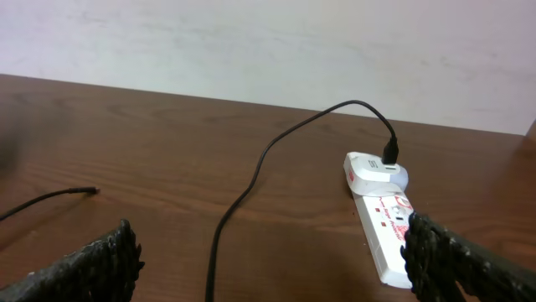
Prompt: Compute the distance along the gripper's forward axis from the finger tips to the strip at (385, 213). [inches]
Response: 7.5 in

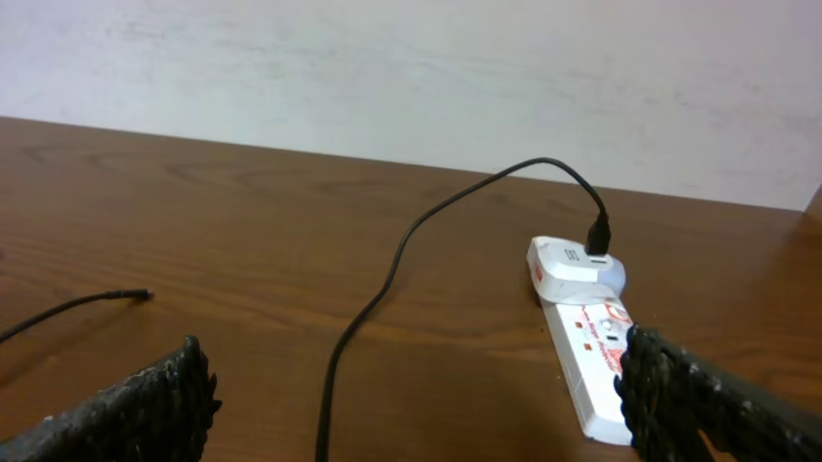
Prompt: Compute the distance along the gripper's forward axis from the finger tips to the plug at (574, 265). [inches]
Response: 9.0 in

